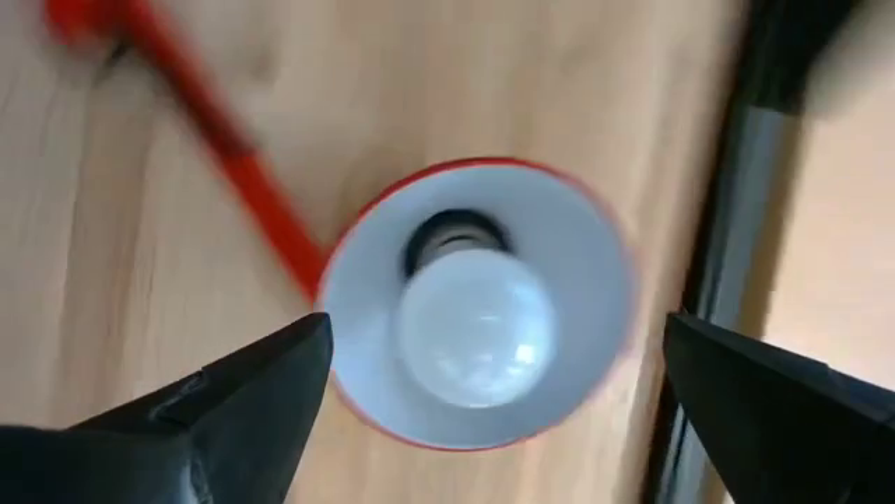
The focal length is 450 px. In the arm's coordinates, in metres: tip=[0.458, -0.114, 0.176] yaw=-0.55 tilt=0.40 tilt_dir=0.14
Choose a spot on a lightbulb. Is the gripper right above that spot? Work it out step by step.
Lightbulb: at (473, 326)
Spot straight below the gripper: (443, 293)
Gap right in the picture ≈ 0.010 m
Gap up in the picture ≈ -0.012 m
Picture right, in the arm's axes = (cos(yaw), sin(yaw)) = (cos(-0.55), sin(-0.55)) = (0.853, -0.523)
Picture up, in the arm's axes = (-sin(yaw), cos(yaw)) = (0.523, 0.853)
Move = gap right * picture right + gap up * picture up = 0.010 * (0.853, -0.523) + (-0.012) * (0.523, 0.853) = (0.002, -0.015) m
Target = tip + move = (0.458, -0.114) + (0.002, -0.015) = (0.460, -0.129) m
Distance to move = sqrt(0.002^2 + (-0.015)^2) = 0.015 m
Lined up (within 0.02 m)? 0.015 < 0.02, so yes
